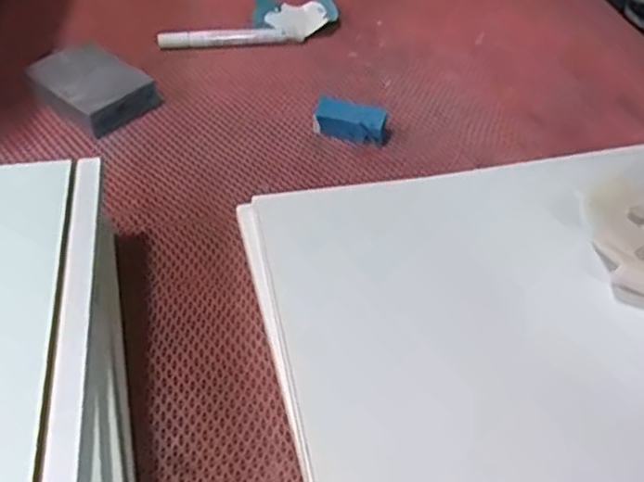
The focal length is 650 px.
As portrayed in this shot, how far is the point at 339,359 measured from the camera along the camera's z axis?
400mm

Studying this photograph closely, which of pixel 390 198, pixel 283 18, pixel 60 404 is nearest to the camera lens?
pixel 60 404

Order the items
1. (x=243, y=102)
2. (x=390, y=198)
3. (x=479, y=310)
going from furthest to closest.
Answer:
(x=243, y=102)
(x=390, y=198)
(x=479, y=310)

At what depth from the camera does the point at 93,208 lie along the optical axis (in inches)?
15.28

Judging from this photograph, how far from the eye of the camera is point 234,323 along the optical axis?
0.434 m

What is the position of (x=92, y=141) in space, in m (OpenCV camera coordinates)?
(-0.191, -0.083, 0.544)

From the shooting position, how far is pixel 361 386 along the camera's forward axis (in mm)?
393

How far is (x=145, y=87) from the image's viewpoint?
22.07 inches

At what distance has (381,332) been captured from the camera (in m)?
0.414

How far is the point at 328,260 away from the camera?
440 millimetres

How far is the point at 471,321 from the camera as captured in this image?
0.419 meters

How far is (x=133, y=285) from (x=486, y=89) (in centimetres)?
37.4

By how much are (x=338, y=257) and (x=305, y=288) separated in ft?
0.111

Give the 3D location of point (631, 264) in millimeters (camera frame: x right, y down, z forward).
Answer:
(198, 15, 417)

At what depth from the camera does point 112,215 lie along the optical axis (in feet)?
1.586

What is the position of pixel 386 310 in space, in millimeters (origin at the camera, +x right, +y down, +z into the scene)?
(42, 45, 422)

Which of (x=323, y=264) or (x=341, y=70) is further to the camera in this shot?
(x=341, y=70)

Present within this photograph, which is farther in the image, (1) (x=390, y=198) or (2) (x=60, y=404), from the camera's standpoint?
(1) (x=390, y=198)

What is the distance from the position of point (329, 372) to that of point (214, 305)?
9.8 centimetres

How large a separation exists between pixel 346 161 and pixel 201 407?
0.248 metres

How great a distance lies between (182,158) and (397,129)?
18.8 cm

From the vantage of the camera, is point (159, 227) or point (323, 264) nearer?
point (323, 264)

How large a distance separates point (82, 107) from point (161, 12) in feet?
0.664
